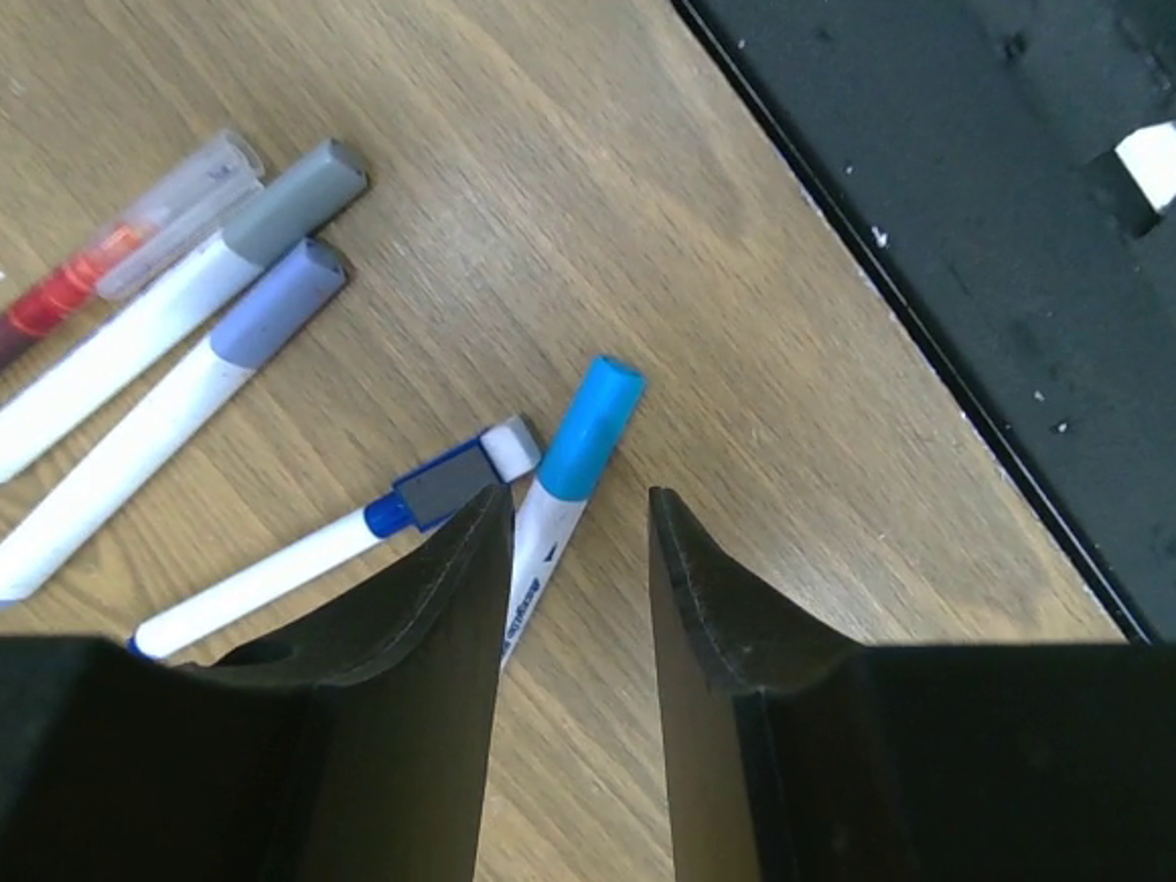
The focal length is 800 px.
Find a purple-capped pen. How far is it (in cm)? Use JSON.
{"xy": [299, 284], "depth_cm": 16.7}
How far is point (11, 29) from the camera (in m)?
0.171
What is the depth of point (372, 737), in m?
0.066
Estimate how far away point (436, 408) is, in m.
0.178
